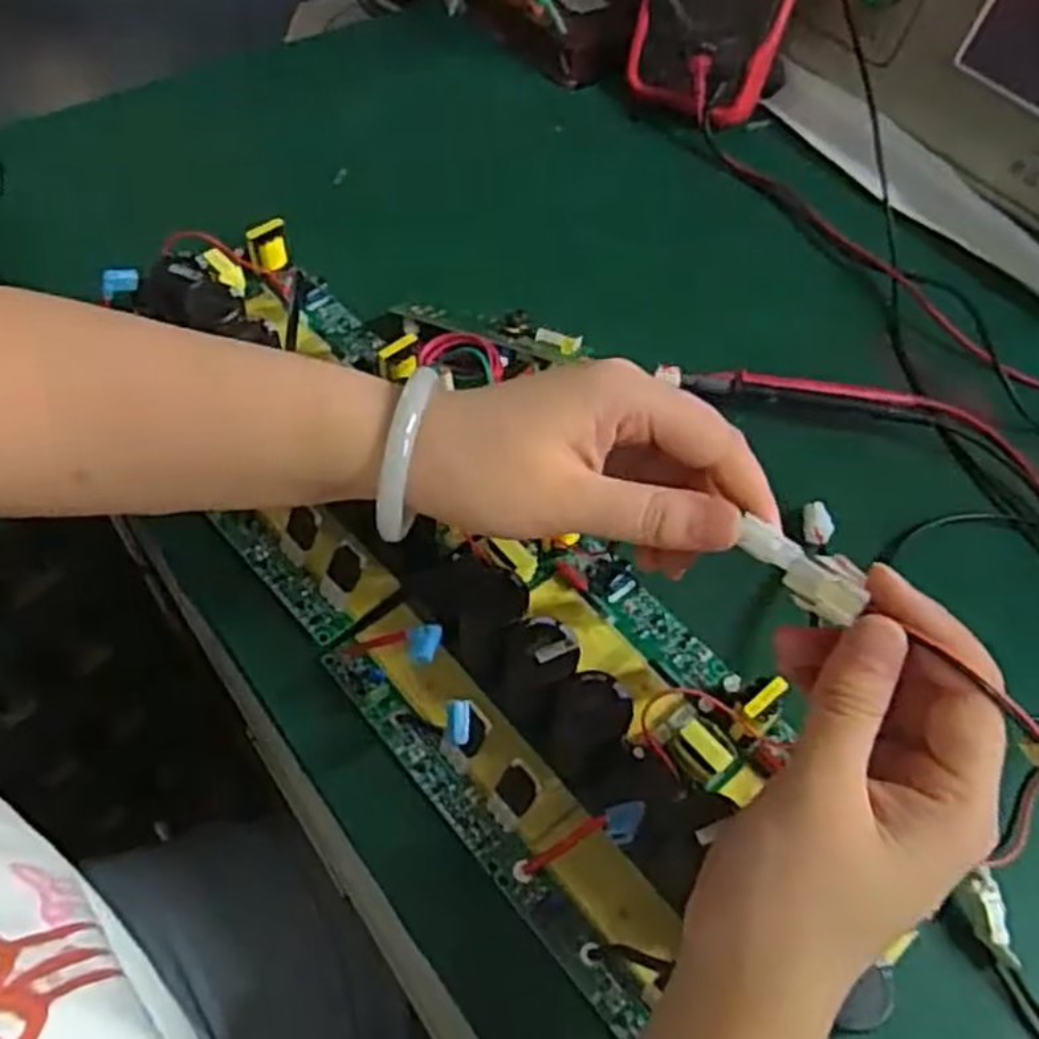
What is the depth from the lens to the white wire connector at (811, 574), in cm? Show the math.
Edges: (738, 526), (865, 611)
Actual size parallel to the image plane ≈ 4.7 cm
Size in the image = √((865 − 738)² + (611 − 526)²) = 153 px
Focal length ≈ 900 px
Distance from the camera = focal length × actual size ÷ size in the image = 900 × 4.7 ÷ 153 = 27.6 cm
